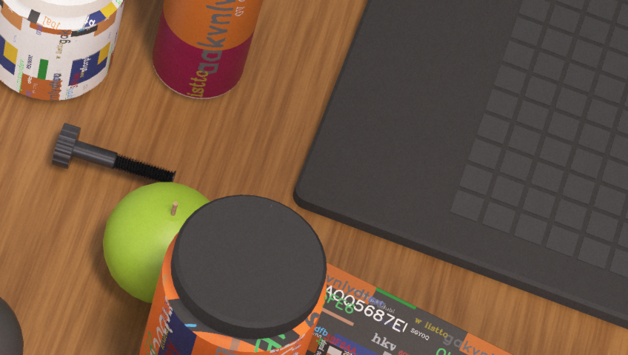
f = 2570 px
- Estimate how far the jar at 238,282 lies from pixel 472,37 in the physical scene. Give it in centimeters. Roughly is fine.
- Around 34 centimetres.
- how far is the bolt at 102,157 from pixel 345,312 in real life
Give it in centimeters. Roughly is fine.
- Around 16 centimetres.
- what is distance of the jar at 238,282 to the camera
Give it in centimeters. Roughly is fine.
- Around 123 centimetres.
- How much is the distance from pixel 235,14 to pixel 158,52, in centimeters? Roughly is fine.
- Around 7 centimetres.
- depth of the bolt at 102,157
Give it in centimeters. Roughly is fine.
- Around 142 centimetres.
